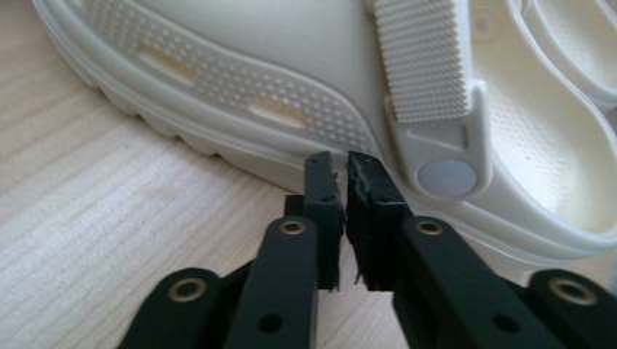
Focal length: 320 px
what depth is the spot at pixel (205, 240) at
116 mm.
Along the viewing direction, how far away is the spot at pixel (435, 141)?
92 mm.
Work out whether the spot at pixel (387, 114) or the spot at pixel (121, 150) is the more distant one.
The spot at pixel (121, 150).
At what distance from the camera does the spot at pixel (79, 316) appear?
96 mm.
Find the depth of the spot at pixel (591, 211).
150 mm.
Say the depth of the spot at pixel (127, 109).
117 mm.
Give the 3D distance separating the spot at pixel (387, 114) and the spot at pixel (435, 141).
16 mm.
Please estimate how far the spot at pixel (591, 211) lies from the spot at pixel (121, 150).
209 mm.
